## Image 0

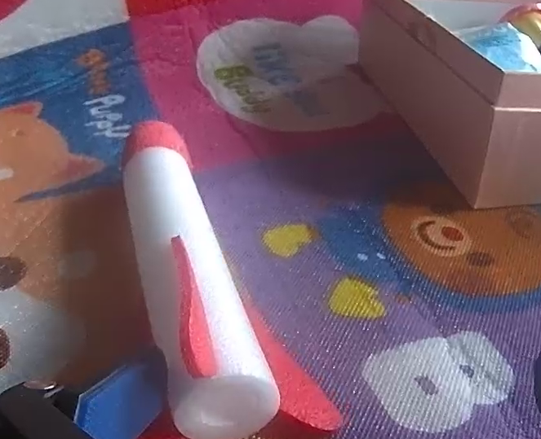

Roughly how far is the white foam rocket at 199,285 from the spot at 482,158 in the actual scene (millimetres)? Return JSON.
{"answer_mm": 143}

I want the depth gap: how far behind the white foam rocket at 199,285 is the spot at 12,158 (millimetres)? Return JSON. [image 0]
{"answer_mm": 127}

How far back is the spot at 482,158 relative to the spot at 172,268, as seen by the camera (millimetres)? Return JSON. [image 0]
{"answer_mm": 70}

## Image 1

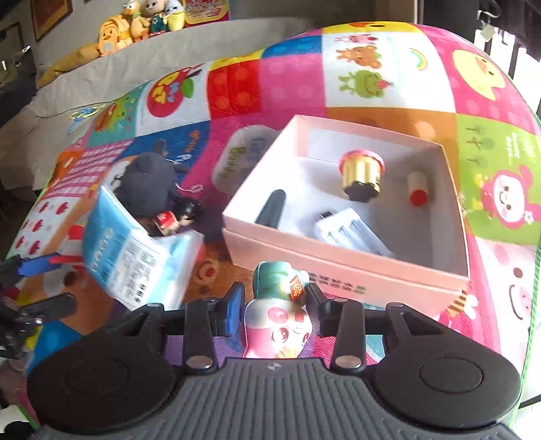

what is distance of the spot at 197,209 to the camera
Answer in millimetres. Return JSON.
{"answer_mm": 269}

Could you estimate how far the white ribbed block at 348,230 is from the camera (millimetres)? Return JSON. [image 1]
{"answer_mm": 245}

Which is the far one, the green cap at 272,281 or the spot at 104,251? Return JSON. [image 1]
{"answer": "spot at 104,251"}

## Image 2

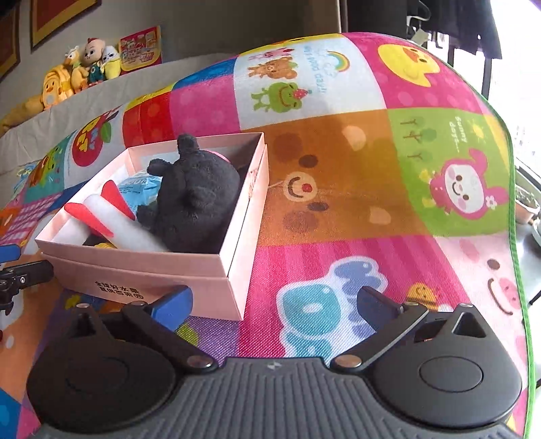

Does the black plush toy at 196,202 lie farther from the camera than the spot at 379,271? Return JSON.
{"answer": false}

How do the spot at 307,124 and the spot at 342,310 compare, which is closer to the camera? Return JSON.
{"answer": "spot at 342,310"}

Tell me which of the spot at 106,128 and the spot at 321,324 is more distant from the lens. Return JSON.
{"answer": "spot at 106,128"}

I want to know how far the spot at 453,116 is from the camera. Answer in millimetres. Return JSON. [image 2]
{"answer_mm": 269}

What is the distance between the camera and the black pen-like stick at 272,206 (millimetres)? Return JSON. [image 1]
{"answer_mm": 265}

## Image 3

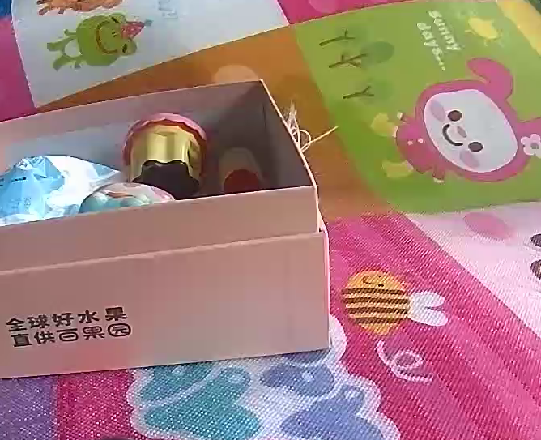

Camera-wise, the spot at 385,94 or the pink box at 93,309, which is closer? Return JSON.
{"answer": "pink box at 93,309"}

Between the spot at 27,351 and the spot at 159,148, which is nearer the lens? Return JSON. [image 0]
{"answer": "spot at 27,351"}

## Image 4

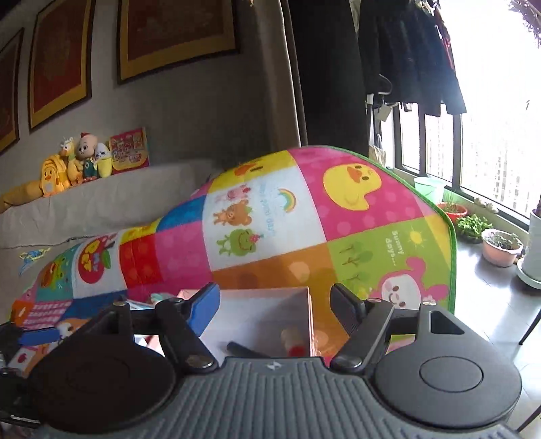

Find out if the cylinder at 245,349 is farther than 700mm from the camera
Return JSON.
{"answer": false}

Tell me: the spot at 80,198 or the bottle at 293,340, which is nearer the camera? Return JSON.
{"answer": "bottle at 293,340"}

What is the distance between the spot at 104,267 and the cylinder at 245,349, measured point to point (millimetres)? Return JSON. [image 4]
{"answer_mm": 358}

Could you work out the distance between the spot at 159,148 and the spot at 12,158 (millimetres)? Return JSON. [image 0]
{"answer_mm": 109}

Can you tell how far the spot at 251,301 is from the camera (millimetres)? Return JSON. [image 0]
{"answer_mm": 214}

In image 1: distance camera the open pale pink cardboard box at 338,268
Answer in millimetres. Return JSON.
{"answer_mm": 175}

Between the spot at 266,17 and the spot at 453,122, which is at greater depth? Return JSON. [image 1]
{"answer": "spot at 266,17"}

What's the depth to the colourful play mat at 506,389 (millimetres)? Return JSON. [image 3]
{"answer_mm": 207}

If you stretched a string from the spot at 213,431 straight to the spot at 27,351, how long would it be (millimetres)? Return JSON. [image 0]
{"answer_mm": 75}

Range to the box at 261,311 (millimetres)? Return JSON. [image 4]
{"answer_mm": 358}

